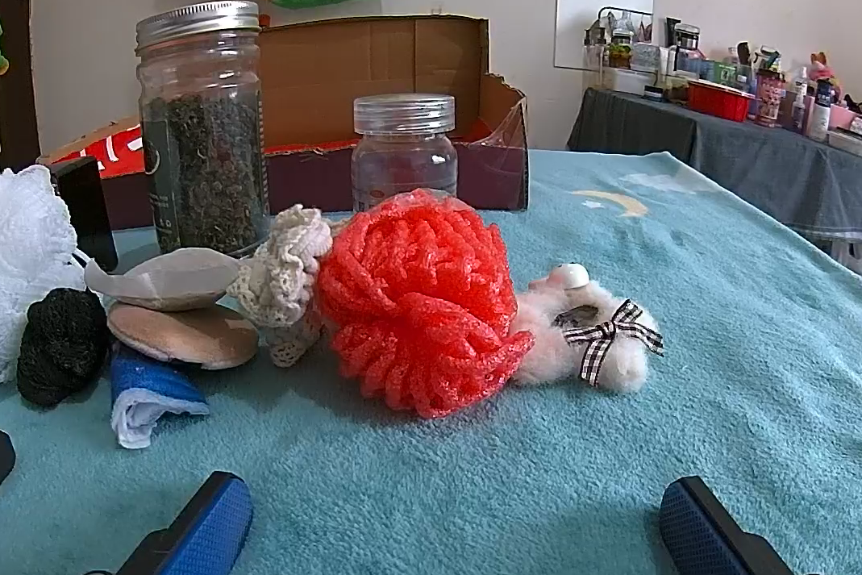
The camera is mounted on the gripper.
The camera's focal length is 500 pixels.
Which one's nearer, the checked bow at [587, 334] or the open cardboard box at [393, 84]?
checked bow

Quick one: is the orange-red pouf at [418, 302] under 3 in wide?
yes

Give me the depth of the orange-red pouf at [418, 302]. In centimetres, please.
12.1

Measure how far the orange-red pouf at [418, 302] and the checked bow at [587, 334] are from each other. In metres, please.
0.059

